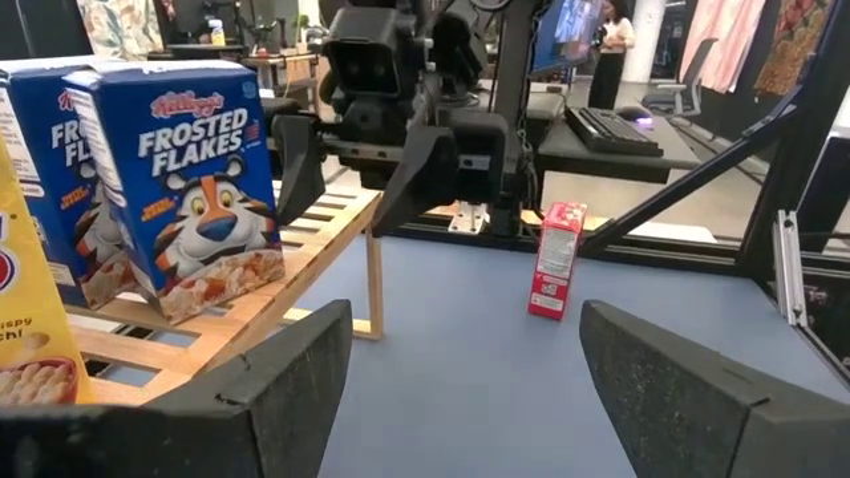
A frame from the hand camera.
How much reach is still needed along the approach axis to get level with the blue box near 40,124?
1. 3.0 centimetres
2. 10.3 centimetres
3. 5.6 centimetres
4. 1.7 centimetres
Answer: 2
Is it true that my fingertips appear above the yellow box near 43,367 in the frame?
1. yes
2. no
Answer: 1
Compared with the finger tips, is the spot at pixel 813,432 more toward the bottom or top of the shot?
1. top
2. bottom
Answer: 2
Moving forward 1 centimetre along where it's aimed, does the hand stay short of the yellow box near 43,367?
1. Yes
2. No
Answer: 1
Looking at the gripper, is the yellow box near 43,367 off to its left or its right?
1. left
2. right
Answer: 1
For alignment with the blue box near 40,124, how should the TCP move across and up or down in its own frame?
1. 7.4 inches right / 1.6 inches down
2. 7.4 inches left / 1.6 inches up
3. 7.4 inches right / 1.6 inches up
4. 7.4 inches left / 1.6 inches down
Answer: 2
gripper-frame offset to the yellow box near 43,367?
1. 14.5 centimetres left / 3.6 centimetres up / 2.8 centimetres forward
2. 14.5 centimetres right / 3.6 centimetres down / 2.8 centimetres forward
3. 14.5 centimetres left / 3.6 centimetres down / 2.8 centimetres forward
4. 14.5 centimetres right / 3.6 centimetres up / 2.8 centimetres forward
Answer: 3
